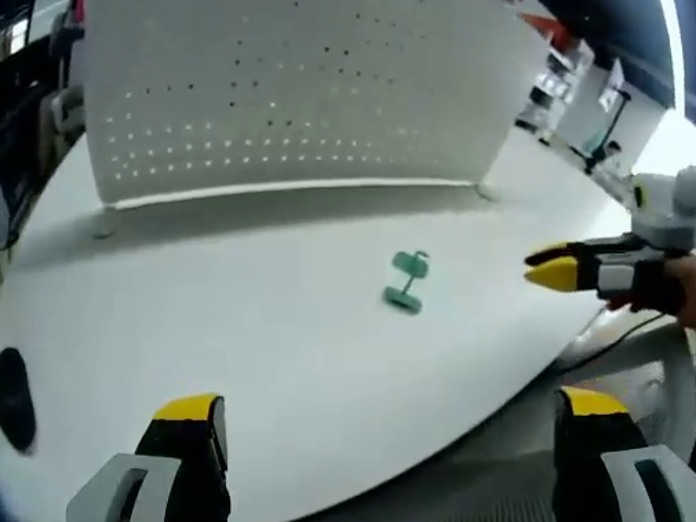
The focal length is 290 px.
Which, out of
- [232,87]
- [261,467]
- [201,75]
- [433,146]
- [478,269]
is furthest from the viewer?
[433,146]

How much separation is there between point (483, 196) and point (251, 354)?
0.54m

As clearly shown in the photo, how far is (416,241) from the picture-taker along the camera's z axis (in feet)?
1.30

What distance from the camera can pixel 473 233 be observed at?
44.9cm

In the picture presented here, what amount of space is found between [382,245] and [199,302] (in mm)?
230

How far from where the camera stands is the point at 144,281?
0.25 meters

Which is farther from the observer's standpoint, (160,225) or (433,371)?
(160,225)

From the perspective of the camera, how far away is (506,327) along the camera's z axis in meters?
0.32

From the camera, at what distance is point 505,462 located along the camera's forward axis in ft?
0.65

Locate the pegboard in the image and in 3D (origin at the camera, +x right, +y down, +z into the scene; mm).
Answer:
(258, 73), at (-110, -212, 276)

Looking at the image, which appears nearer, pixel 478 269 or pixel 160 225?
pixel 160 225

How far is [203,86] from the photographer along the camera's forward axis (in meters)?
0.26

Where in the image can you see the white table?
(217, 321)

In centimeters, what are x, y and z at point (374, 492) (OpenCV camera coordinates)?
(1.3, 17.6, 17.2)

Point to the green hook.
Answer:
(412, 272)

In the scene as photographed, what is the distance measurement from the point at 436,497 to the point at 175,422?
0.21 metres

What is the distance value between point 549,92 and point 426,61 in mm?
4252

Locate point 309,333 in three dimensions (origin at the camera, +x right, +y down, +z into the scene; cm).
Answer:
(-3.6, 6.7, 26.3)

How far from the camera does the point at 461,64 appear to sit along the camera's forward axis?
0.35 metres

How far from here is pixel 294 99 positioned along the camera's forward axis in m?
0.32
